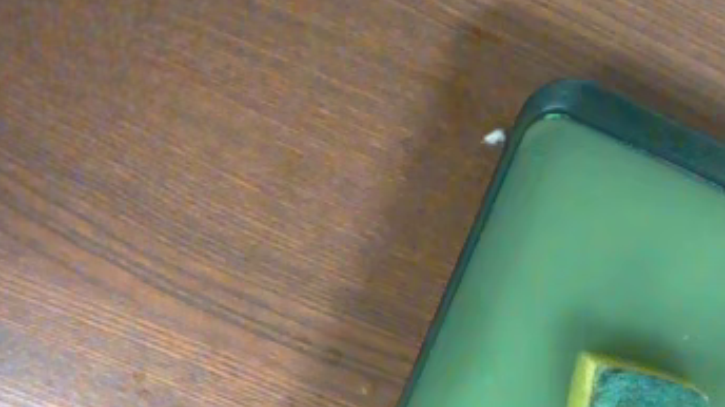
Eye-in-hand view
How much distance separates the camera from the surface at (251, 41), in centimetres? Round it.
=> Depth: 33 centimetres.
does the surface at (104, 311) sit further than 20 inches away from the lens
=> No
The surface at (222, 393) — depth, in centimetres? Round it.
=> It's 31 centimetres away.
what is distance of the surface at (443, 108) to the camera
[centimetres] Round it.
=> 32 centimetres or so.
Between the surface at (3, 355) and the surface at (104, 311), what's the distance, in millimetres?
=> I get 45 millimetres.
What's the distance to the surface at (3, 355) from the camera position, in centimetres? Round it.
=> About 32 centimetres.
